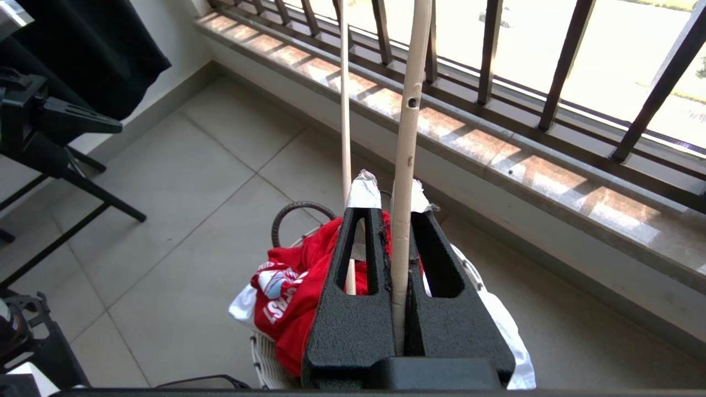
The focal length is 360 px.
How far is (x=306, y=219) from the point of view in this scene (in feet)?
3.449

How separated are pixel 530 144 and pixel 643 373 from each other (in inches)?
19.11

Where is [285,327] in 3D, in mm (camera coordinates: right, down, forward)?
(-91, 172, 483)

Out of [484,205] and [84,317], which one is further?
[84,317]

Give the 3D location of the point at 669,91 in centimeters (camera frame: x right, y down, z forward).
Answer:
(40.3, -13.7, 45.3)

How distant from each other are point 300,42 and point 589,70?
0.733 m

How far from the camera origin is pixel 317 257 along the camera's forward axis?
52.3 centimetres

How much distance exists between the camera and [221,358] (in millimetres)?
893

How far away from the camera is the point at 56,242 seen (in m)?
1.087

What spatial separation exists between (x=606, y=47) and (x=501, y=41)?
16.1 cm

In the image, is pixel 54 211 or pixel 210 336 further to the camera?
pixel 54 211

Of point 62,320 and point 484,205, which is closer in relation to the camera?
point 484,205

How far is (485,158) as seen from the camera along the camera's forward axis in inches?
27.22

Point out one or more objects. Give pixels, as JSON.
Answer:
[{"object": "hanger", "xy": [406, 138]}]

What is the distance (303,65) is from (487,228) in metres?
0.650

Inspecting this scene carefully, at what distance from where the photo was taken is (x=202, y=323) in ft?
3.134

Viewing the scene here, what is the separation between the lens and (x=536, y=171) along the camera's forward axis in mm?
650

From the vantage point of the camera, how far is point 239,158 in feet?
4.082
